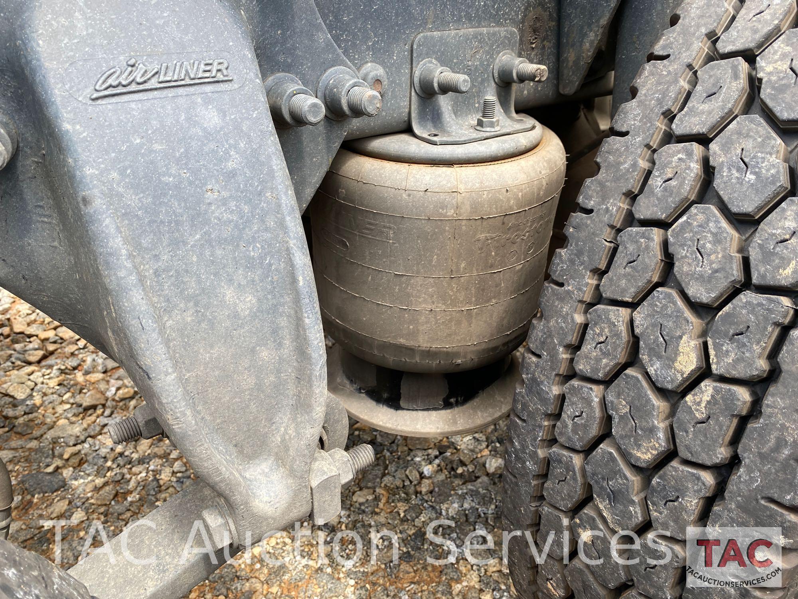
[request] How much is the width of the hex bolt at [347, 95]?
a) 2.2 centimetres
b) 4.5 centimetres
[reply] b
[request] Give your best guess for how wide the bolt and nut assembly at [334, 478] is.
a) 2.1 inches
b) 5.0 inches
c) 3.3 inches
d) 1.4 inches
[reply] d
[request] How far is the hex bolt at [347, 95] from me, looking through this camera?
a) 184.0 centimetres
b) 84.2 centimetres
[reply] b
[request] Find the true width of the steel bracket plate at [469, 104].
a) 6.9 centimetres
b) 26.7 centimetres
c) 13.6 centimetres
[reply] c
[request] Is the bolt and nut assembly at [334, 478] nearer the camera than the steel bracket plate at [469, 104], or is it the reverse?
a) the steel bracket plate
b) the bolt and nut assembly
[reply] b
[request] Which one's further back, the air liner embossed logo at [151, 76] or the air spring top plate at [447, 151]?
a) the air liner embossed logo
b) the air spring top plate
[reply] b
